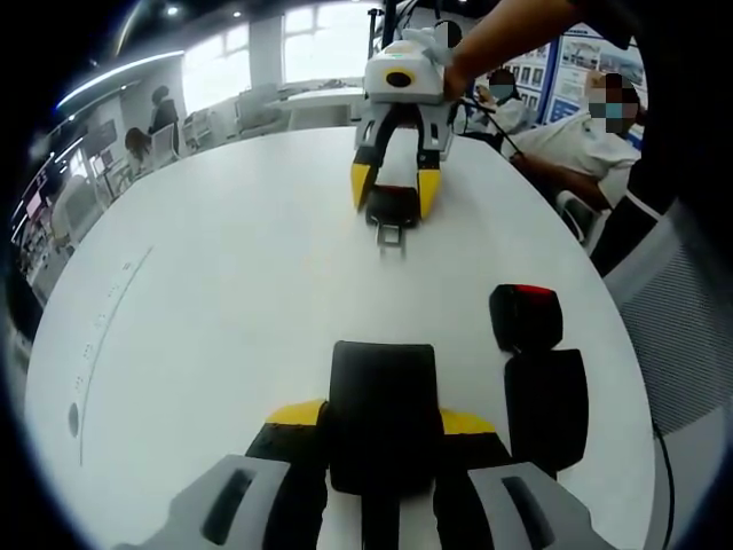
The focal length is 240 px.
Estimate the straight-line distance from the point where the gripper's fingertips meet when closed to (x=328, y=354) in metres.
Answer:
0.050

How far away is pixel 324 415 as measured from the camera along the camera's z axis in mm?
94

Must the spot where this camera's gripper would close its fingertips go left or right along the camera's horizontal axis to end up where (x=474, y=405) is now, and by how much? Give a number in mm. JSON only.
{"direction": "right", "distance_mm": 56}

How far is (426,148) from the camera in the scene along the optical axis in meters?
0.199

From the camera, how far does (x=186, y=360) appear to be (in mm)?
133

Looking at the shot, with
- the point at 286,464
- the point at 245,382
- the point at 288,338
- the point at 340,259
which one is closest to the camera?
the point at 286,464

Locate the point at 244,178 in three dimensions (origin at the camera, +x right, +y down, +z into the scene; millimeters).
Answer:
(-203, -184, 304)

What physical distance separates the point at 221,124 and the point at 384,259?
357.2 centimetres

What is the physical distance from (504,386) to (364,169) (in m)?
0.224

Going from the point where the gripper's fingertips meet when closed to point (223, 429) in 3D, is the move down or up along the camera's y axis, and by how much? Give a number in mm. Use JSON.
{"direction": "down", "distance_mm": 20}

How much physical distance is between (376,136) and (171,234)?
0.276 m

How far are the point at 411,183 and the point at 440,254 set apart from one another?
5.43 inches

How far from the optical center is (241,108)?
1715 mm

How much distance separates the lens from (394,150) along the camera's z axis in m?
0.373

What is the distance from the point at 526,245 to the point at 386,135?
0.635ft

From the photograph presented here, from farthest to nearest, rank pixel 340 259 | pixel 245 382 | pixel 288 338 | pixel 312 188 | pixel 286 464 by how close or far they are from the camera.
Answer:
pixel 312 188
pixel 340 259
pixel 288 338
pixel 245 382
pixel 286 464

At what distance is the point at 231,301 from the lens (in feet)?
0.543

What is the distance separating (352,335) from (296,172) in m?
0.275

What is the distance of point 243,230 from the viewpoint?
0.721 feet

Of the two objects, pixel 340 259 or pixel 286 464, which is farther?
pixel 340 259

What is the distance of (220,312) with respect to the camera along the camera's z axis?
0.159 meters

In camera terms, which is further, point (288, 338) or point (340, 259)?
point (340, 259)

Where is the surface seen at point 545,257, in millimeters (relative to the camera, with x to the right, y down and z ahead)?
(185, -43, 216)

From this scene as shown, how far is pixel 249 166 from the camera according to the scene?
336mm

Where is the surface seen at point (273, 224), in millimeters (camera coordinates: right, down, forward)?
(-105, -75, 226)

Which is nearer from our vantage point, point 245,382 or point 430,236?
point 245,382

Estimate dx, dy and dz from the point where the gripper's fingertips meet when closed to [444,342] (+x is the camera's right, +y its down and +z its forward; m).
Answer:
(0.042, -0.029, 0.038)
